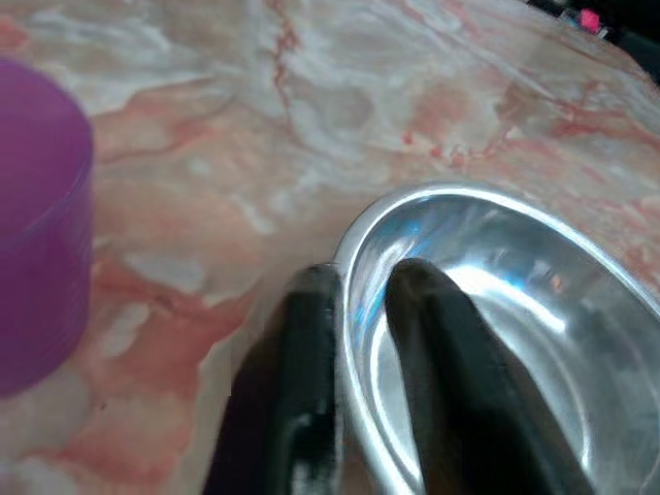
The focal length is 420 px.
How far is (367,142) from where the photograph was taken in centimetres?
29.2

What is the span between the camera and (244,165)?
236mm

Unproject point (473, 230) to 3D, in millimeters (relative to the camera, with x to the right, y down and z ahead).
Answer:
(70, -10, 213)

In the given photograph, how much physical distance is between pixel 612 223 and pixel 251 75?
0.999ft

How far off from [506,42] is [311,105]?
0.40m

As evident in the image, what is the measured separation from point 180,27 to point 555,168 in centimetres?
32.6

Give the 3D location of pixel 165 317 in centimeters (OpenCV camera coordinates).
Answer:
(-6.7, 2.6, 16.6)

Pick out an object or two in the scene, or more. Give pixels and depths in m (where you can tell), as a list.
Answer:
- cup (35, 216)
- bowl (516, 309): 0.219 m

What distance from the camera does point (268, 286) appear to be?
191 mm

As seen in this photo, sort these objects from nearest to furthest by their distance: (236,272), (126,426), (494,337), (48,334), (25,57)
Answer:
(494,337) → (48,334) → (126,426) → (236,272) → (25,57)

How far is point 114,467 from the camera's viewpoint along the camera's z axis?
0.13 meters

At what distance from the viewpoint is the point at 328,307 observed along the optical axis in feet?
0.26

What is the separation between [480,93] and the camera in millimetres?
417

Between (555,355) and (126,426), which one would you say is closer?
(126,426)

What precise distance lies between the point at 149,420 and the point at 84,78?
0.20 meters

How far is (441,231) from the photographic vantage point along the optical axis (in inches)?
8.23

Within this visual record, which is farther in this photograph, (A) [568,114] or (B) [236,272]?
(A) [568,114]

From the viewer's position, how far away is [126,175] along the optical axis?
0.667 feet
